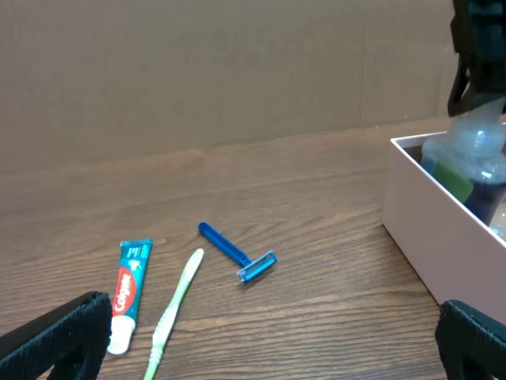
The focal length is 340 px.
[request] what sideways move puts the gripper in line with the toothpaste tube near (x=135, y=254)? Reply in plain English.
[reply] Roughly 14.4 cm left for the toothpaste tube.
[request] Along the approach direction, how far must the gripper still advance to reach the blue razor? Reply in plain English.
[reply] Around 18.8 cm forward.
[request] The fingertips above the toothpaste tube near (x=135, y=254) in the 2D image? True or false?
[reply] False.
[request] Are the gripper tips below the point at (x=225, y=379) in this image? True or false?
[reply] False.
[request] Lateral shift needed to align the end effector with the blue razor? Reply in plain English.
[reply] Best guess: 1.7 cm left.
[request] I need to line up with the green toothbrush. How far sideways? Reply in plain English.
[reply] Something like 9.1 cm left.
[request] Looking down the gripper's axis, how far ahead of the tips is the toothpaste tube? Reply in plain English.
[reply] About 22.1 cm along the axis.
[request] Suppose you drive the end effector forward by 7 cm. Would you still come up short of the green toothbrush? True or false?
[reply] True
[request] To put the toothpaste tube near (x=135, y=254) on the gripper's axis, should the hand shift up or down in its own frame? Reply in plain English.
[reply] The gripper should go down.
